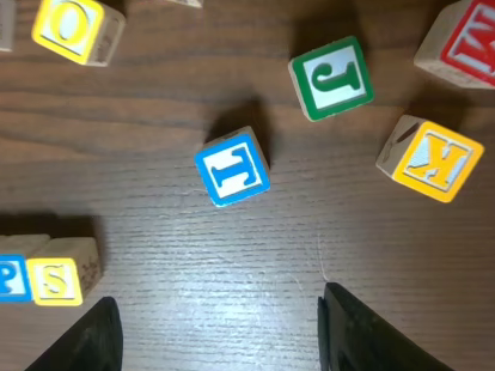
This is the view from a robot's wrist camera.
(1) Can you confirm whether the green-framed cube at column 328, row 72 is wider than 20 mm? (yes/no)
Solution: yes
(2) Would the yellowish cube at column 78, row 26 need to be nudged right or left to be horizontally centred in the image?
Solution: right
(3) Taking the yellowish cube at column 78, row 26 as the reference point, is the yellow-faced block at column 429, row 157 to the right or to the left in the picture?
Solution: right
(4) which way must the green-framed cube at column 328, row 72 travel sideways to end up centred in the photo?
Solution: left
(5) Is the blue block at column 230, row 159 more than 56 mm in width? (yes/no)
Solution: no
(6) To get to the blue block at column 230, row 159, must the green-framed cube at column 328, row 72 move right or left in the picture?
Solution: left
